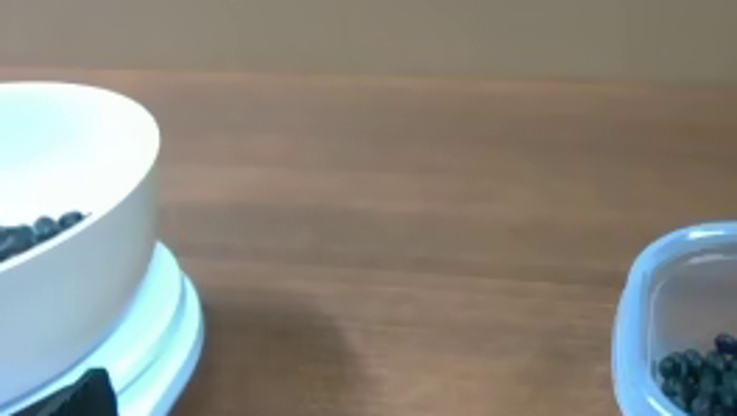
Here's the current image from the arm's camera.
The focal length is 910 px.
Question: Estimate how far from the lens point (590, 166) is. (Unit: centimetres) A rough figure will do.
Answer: Its depth is about 51 centimetres.

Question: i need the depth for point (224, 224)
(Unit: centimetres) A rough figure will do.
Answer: 50 centimetres.

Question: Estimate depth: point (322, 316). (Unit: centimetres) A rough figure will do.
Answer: 43 centimetres, roughly.

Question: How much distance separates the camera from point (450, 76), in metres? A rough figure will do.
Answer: It's about 0.64 metres away.

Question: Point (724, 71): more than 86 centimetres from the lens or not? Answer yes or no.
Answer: No.

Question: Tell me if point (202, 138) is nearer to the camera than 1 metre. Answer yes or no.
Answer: Yes.

